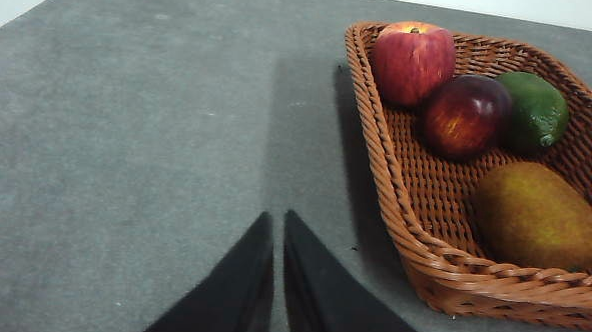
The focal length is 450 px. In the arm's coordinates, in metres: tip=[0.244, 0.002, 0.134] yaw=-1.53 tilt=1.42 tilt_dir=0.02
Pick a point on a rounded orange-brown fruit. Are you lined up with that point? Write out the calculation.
Rounded orange-brown fruit: pixel (535, 215)
Spot straight below the gripper: below the picture
Error right in the picture: about 0.152 m
Error up in the picture: about 0.103 m
Picture right, in the arm's axes = (cos(yaw), sin(yaw)) = (cos(-1.53), sin(-1.53)) = (0.041, -0.999)
Picture up, in the arm's axes = (-sin(yaw), cos(yaw)) = (0.999, 0.041)
Move = error right * picture right + error up * picture up = 0.152 * (0.041, -0.999) + 0.103 * (0.999, 0.041) = (0.109, -0.148) m
New position = tip + move = (0.244, 0.002) + (0.109, -0.148) = (0.353, -0.146) m
Distance to move = sqrt(0.109^2 + (-0.148)^2) = 0.184 m
Lined up (within 0.02 m)? 0.184 >= 0.02, so no
